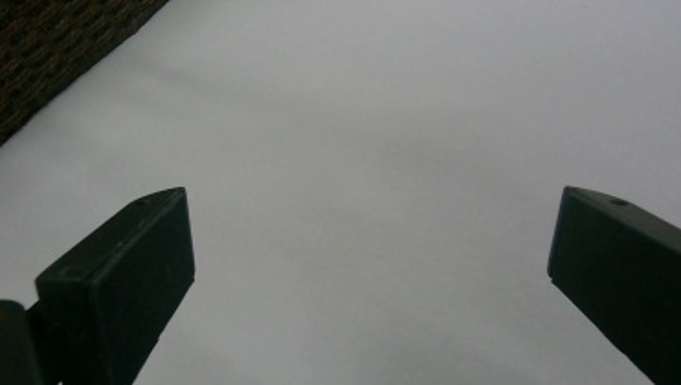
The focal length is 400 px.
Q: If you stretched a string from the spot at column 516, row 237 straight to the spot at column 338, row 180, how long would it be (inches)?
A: 3.7 in
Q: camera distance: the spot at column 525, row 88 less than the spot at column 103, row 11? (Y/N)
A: Y
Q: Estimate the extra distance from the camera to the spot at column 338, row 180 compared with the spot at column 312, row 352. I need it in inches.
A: 1.7 in
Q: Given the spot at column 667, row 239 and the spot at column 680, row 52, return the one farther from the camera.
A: the spot at column 680, row 52
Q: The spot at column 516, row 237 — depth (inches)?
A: 7.2 in
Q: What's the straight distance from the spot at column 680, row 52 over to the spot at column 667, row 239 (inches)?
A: 8.2 in
